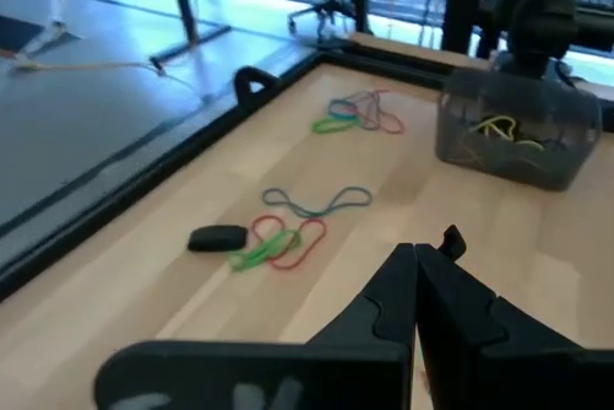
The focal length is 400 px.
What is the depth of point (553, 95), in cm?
54.9
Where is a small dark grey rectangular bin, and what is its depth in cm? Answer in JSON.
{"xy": [553, 109], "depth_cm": 56.1}
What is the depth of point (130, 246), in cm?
40.4
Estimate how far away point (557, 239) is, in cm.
43.6
